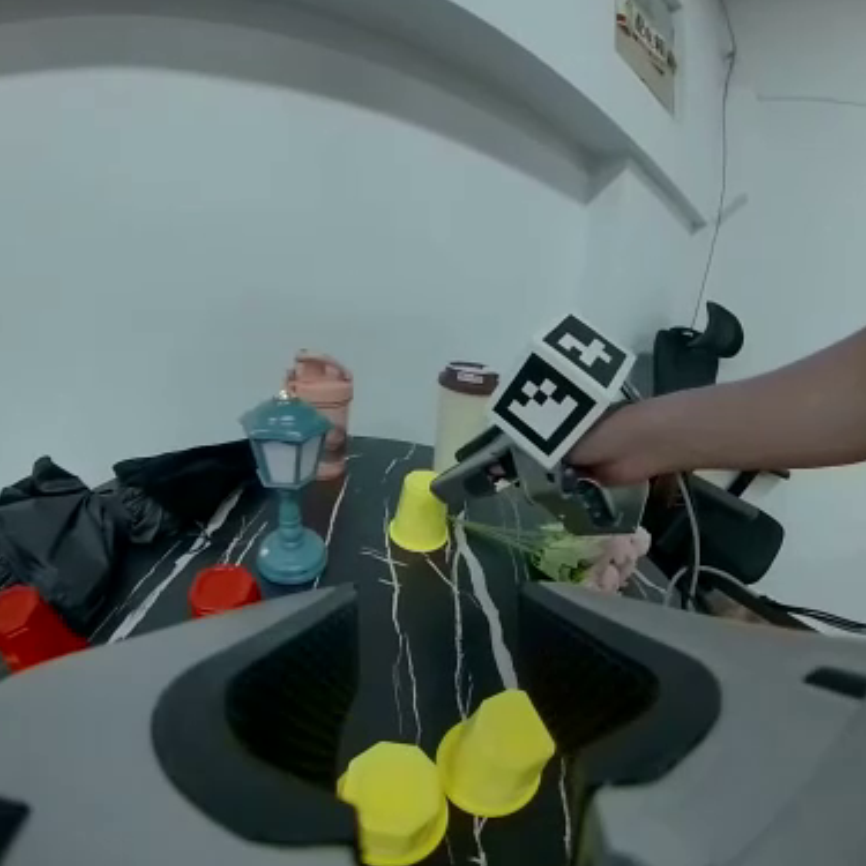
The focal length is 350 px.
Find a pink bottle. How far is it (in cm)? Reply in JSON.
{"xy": [317, 377], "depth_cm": 46.7}
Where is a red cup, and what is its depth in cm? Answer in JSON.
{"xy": [225, 587], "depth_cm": 21.6}
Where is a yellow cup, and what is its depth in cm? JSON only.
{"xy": [419, 529], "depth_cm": 39.3}
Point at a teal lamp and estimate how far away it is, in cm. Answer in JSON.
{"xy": [285, 430], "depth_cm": 26.9}
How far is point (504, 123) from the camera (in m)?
0.64
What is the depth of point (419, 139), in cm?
56.2
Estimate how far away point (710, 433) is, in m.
0.19
